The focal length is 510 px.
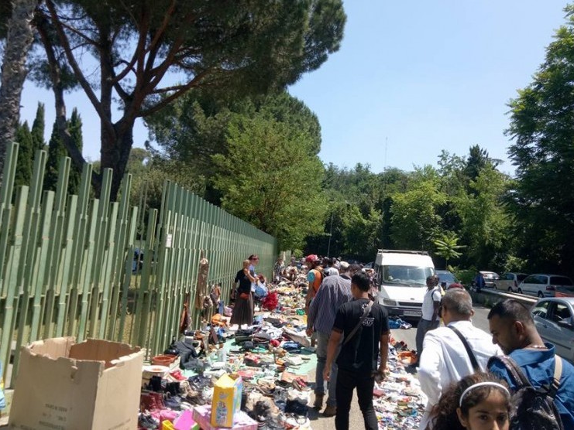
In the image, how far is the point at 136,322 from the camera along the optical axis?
24.5 feet

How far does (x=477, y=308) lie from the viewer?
24933 millimetres

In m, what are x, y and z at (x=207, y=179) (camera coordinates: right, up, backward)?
(-4.75, 2.10, -30.11)

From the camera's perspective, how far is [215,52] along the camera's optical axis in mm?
15626

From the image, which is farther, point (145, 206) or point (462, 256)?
point (462, 256)

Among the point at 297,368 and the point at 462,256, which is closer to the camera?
the point at 297,368

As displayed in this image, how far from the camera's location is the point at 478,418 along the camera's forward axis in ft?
7.65

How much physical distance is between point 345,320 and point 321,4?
16997 millimetres

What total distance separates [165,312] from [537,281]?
30.0 metres

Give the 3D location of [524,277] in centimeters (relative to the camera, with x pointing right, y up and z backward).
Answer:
(1695, -444, -3594)

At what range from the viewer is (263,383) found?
292 inches

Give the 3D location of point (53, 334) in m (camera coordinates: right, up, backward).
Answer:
(-2.48, -1.27, -5.36)

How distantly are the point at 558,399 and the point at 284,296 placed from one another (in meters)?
18.2

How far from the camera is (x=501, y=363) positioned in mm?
2675

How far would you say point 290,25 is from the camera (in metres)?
15.9

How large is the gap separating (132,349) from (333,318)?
377 centimetres

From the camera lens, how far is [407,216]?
51984 millimetres

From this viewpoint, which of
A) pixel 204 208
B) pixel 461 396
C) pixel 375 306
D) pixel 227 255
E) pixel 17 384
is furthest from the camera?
pixel 227 255

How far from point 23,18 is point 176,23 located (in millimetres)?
5413

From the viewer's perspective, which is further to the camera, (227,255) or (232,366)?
(227,255)

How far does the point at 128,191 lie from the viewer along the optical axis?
22.0 feet

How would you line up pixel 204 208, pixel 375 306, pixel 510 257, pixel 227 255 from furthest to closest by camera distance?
1. pixel 510 257
2. pixel 227 255
3. pixel 204 208
4. pixel 375 306

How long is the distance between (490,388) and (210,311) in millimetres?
9462
